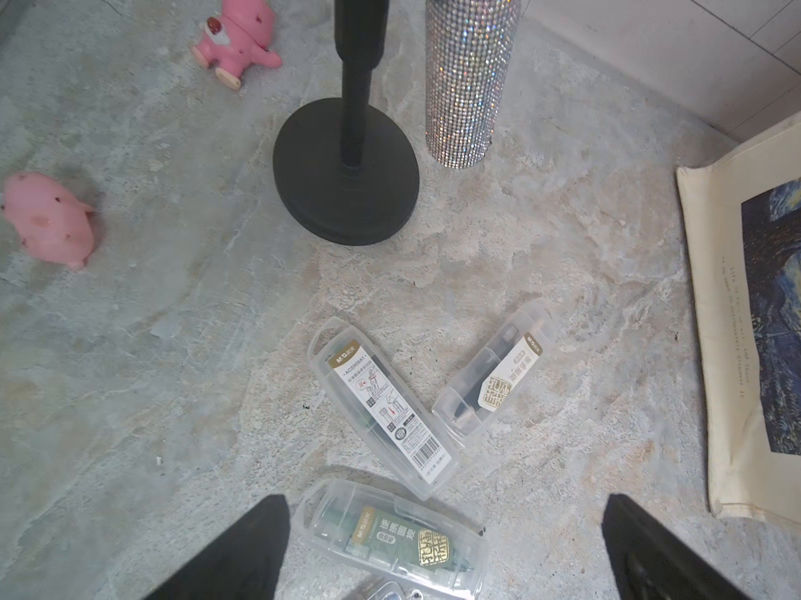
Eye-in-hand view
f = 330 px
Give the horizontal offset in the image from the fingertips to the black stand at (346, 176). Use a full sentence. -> With respect to the gripper tips, the lateral displacement of the black stand at (346, 176) is 7.9 cm to the left.
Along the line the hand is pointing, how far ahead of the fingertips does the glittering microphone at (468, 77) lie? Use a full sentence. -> Counting only the direction the gripper points, the glittering microphone at (468, 77) is ahead of the jaw tips by 11.9 cm.
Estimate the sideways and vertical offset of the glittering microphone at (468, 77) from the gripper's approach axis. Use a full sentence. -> Move the gripper 0.9 cm to the right and 11.0 cm up.
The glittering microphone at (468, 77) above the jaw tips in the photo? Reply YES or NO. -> YES.
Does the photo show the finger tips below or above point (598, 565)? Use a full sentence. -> The finger tips appear above point (598, 565) in the photo.
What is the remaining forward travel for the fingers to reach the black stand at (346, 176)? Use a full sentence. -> The along-axis distance from the fingertips to the black stand at (346, 176) works out to 21.3 cm.
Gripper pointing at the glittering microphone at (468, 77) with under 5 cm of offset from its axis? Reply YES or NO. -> NO
